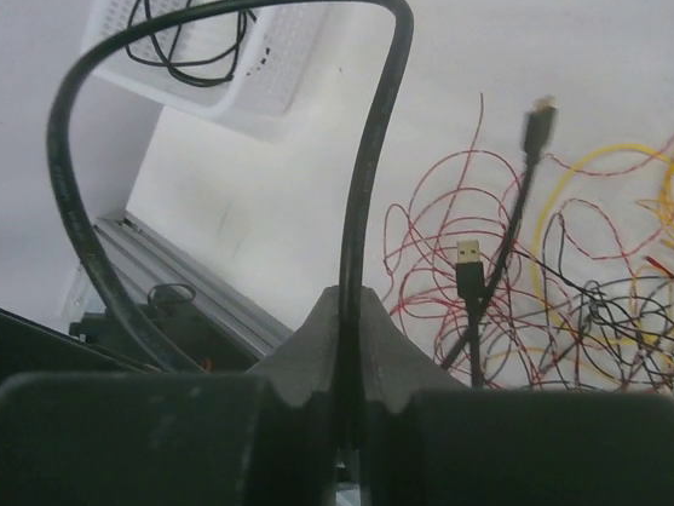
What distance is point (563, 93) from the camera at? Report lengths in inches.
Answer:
14.8in
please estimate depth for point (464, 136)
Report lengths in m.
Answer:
0.418m
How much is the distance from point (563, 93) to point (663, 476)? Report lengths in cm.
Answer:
41.3cm
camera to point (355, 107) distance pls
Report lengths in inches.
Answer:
19.1in
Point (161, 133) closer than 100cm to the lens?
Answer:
Yes
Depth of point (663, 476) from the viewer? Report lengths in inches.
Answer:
1.1in
